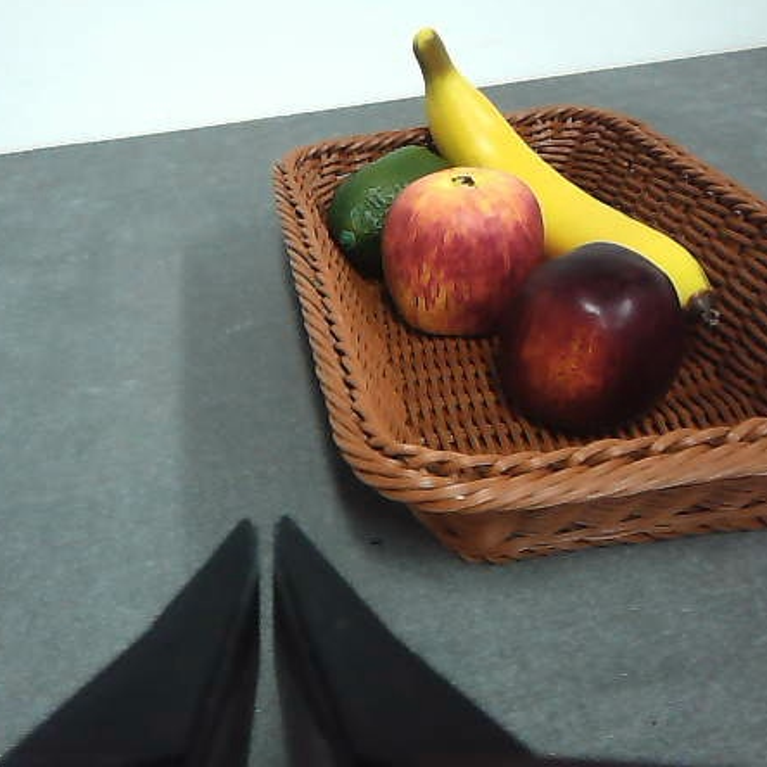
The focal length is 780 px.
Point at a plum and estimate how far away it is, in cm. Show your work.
Position in the image: (589, 335)
Endpoints: (541, 424), (645, 259)
Size in the image = sqrt((645 - 541)^2 + (424 - 259)^2) = 195 px
True size ≈ 6.8 cm
Depth = focal length * true size / size in the image = 780 * 6.8 / 195 = 27.2 cm
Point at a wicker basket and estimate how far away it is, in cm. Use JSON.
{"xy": [515, 489], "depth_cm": 20.5}
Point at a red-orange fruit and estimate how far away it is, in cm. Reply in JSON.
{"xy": [462, 251], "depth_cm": 32.0}
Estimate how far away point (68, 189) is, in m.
0.616
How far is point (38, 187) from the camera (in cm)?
62.8
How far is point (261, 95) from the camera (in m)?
0.702
